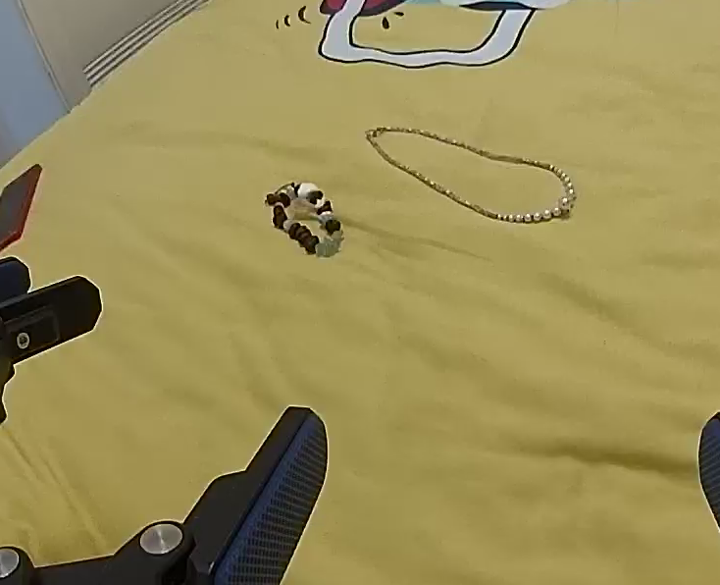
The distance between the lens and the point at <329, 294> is 38.0 cm.
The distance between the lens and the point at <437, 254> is 37.1 cm.
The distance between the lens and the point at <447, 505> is 26.5 cm.
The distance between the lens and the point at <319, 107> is 52.9 cm.
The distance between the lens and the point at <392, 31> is 59.6 cm.
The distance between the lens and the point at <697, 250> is 30.0 cm.
